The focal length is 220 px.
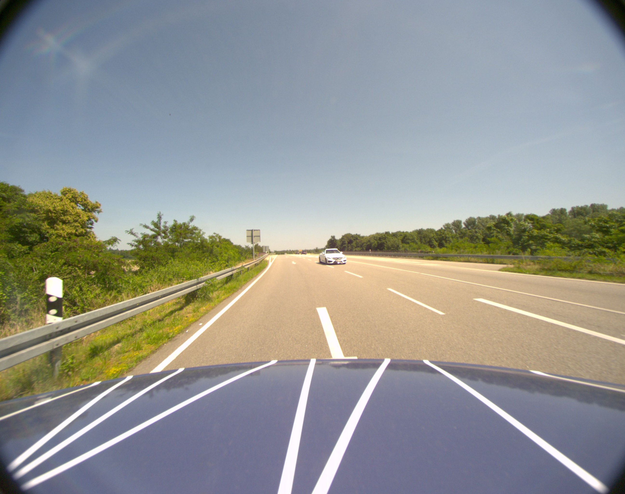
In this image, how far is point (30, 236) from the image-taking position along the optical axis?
1675 centimetres

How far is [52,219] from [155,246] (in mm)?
10458

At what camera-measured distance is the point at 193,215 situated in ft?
68.9

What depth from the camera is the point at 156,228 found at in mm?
19210

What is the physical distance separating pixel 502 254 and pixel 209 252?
2878 cm

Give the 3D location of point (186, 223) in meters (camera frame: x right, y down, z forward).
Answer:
(-12.91, -2.65, 22.32)

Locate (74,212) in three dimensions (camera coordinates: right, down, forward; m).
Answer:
(-23.84, -3.70, 21.85)

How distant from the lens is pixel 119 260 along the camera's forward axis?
8.27 meters

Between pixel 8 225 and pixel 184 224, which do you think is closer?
pixel 8 225

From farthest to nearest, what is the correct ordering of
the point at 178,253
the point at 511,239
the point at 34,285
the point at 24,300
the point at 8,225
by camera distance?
the point at 511,239 > the point at 178,253 > the point at 8,225 > the point at 24,300 > the point at 34,285

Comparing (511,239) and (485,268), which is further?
(511,239)

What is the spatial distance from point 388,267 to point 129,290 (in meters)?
14.5

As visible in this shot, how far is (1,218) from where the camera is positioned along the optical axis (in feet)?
22.4

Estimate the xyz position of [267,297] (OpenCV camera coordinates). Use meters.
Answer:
(-1.64, 1.69, 7.83)

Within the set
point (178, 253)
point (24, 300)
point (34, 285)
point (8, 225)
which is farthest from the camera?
point (178, 253)

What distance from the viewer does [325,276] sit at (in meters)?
12.4

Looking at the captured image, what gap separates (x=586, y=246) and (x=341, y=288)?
21246 mm

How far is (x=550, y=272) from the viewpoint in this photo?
10018 mm

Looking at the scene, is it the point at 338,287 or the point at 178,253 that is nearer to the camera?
the point at 338,287

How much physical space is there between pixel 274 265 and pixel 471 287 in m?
17.1

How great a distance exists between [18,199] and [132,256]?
9486 millimetres

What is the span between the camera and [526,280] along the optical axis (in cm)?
904

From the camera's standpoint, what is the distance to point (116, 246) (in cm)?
920
